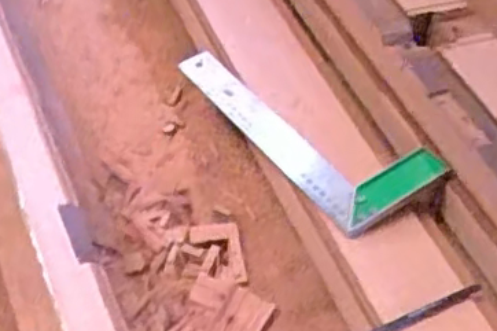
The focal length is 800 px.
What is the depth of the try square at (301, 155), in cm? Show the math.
Edge pixels: (201, 51), (381, 222)
Physical span ≈ 25.8 cm
Span in pixels = √((381 − 201)² + (222 − 51)²) = 248 px
Distance = focal length × physical span ÷ span in pixels = 800 × 25.8 ÷ 248 = 83.2 cm
